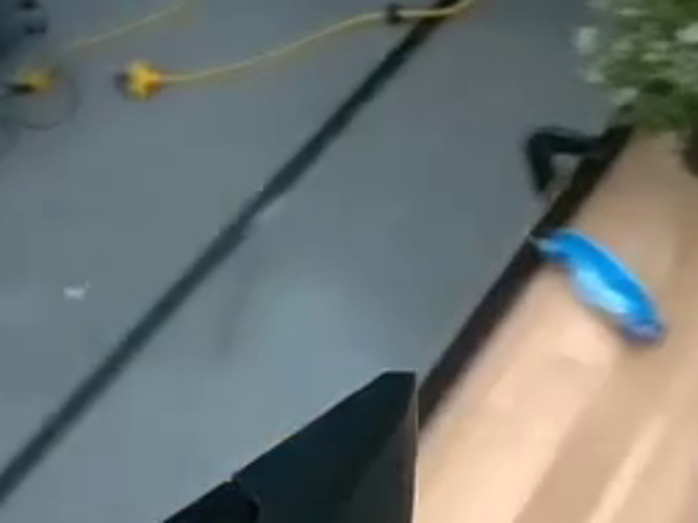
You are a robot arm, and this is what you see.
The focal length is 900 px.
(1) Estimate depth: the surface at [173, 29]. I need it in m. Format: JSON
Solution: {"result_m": 3.220}
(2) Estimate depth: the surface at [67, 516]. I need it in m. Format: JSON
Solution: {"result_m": 1.877}
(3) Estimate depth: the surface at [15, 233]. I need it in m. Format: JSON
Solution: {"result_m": 2.637}
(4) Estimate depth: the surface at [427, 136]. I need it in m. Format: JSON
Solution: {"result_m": 2.348}
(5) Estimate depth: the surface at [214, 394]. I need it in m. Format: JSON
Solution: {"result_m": 1.968}
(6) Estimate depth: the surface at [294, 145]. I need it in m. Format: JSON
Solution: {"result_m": 2.522}
